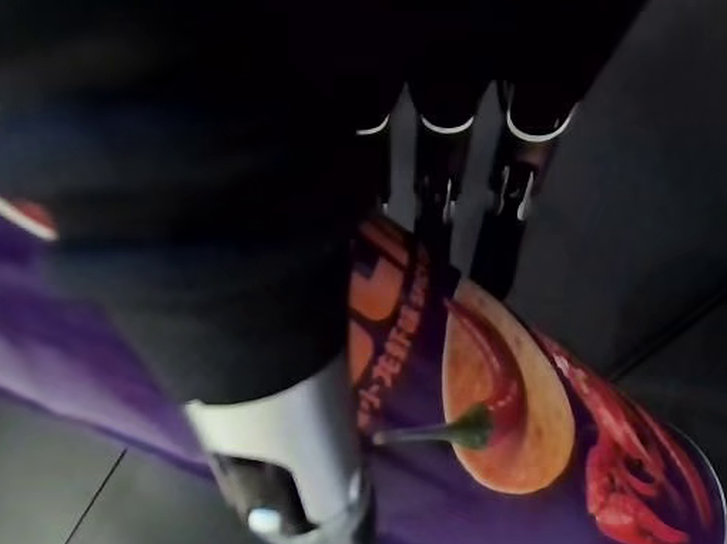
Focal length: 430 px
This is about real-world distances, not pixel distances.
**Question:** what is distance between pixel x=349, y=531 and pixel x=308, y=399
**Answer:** 3.0 cm

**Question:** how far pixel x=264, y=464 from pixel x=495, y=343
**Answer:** 5.3 cm

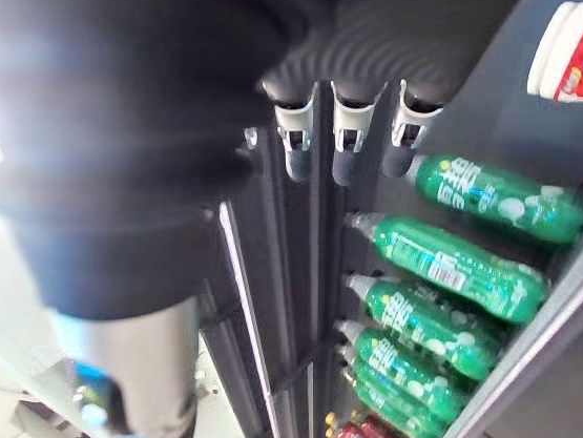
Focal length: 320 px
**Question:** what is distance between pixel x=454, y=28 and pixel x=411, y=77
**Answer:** 1.4 cm

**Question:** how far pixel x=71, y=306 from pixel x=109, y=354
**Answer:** 1.5 cm

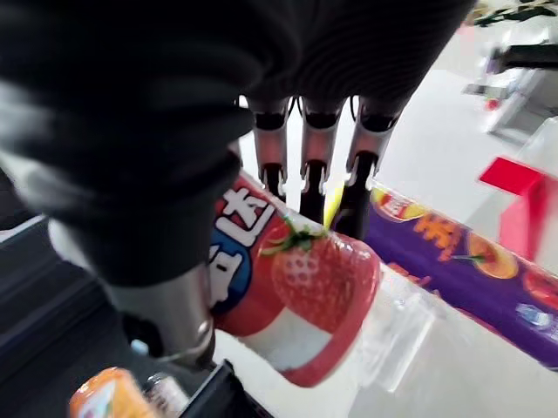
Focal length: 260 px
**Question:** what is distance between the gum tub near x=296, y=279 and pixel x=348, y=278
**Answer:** 1.8 cm

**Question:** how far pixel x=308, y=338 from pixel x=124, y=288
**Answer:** 5.5 cm

